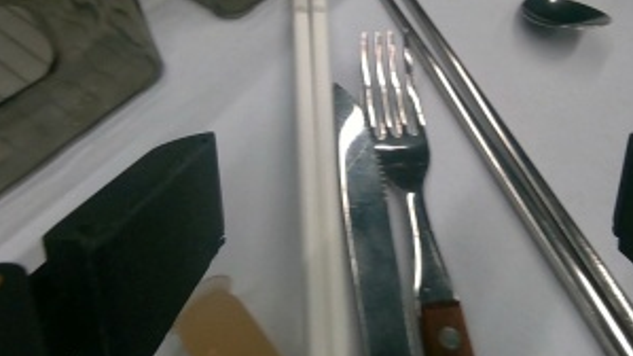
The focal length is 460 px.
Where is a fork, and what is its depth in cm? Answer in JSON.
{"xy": [396, 123], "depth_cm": 18.3}
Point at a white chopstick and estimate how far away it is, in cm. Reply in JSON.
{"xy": [329, 301], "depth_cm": 14.3}
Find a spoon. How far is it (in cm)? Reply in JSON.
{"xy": [549, 11], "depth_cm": 22.3}
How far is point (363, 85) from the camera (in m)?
0.196
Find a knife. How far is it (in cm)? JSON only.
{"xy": [382, 316], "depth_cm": 13.6}
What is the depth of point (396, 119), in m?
0.184
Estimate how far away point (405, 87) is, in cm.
19.7
